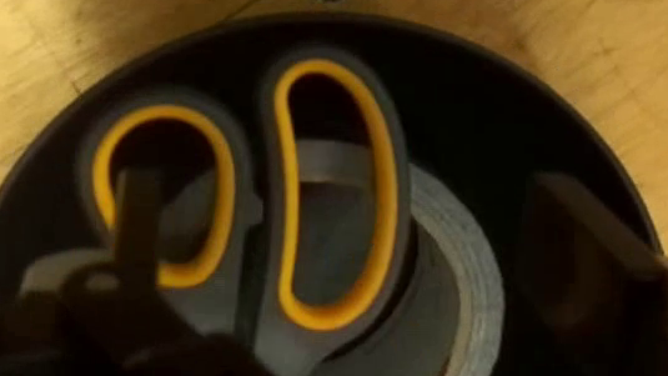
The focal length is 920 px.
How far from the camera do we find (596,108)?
0.944 feet

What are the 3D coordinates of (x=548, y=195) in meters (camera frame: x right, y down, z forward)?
(0.035, 0.001, 0.164)

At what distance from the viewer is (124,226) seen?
0.137m

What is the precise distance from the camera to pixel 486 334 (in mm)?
243

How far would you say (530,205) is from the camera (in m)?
0.174

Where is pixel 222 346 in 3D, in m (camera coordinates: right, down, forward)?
(-0.012, 0.017, 0.101)

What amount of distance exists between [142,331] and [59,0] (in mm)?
174

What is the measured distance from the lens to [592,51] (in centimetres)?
28.2

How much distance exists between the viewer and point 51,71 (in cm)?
26.2

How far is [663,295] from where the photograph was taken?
13.2 centimetres

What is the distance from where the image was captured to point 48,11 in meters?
0.257

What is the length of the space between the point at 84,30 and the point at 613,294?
174mm

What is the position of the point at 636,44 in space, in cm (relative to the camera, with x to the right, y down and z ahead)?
(8.7, -4.3, 28.3)

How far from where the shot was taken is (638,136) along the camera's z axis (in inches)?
11.50
